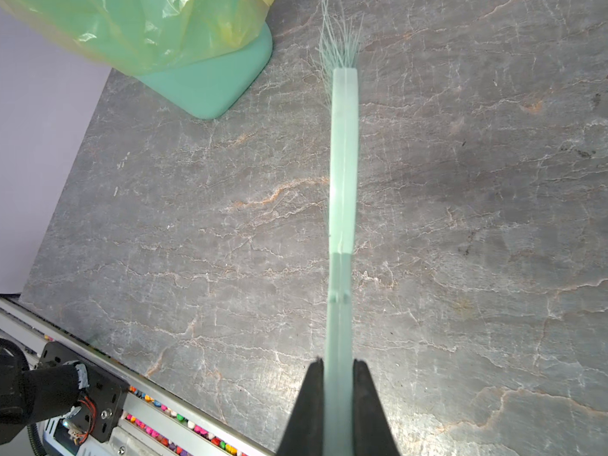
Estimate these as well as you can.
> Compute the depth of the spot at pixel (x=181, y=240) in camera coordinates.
460 millimetres
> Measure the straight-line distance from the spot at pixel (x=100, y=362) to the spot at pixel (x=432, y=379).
473 millimetres
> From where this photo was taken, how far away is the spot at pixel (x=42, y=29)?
330 millimetres
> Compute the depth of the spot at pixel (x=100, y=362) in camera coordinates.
477 millimetres
